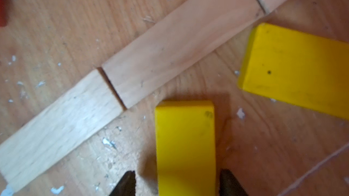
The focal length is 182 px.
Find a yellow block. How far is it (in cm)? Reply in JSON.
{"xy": [185, 157], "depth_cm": 8.6}
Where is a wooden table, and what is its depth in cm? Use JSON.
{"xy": [344, 186], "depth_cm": 9.4}
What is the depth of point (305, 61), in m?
0.079
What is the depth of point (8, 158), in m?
0.097
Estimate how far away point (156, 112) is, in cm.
8.6
